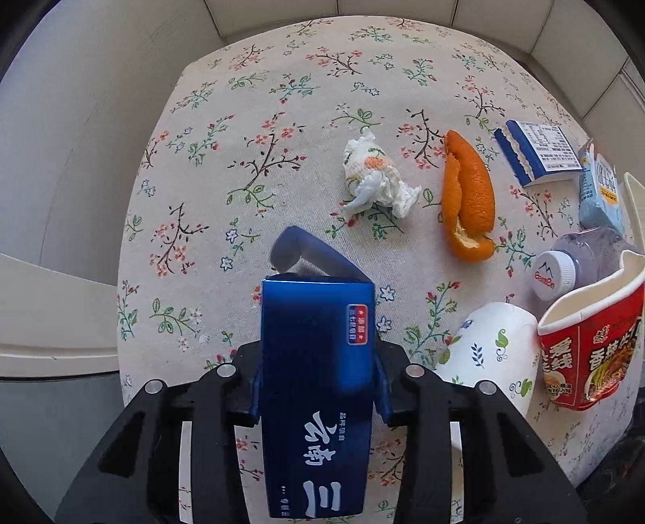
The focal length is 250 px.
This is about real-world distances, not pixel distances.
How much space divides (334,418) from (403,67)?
264 mm

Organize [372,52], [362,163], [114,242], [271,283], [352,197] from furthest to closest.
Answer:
[114,242]
[372,52]
[352,197]
[362,163]
[271,283]

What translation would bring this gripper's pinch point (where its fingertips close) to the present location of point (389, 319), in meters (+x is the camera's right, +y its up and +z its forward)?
(0.039, 0.003, 0.006)

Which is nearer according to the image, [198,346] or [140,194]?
[198,346]

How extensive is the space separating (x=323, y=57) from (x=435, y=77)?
0.107 m

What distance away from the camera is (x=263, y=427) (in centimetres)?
7.3

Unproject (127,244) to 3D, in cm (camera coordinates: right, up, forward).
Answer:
(-16.4, 1.6, 16.2)

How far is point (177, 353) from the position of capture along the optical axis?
0.138m

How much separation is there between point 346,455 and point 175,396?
66 millimetres

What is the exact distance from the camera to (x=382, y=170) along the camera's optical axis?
0.423ft

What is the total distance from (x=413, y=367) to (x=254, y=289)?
10.2 centimetres

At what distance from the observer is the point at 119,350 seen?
14.2 centimetres

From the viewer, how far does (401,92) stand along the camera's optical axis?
0.163m

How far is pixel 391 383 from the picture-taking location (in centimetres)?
7.5

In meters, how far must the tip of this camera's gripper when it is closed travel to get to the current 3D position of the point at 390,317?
0.040

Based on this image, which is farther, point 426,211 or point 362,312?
point 426,211

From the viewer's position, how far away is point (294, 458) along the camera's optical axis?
0.071 m

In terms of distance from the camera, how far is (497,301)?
0.132m

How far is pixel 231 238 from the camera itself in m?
0.154

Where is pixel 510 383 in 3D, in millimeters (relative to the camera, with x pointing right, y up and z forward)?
(95, -61, 88)

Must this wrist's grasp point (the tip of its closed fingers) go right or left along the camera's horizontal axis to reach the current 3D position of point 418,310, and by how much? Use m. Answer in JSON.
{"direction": "right", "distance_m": 0.056}

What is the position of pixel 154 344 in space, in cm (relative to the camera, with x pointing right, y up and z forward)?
(-11.9, -5.7, 14.0)

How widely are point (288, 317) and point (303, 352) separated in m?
0.013

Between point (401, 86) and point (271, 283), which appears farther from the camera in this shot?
point (401, 86)

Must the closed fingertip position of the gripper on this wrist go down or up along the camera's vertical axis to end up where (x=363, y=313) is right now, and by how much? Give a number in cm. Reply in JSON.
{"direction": "up", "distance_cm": 1.7}

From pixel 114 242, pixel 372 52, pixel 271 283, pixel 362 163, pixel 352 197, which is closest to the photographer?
pixel 271 283

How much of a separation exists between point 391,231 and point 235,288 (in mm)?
102
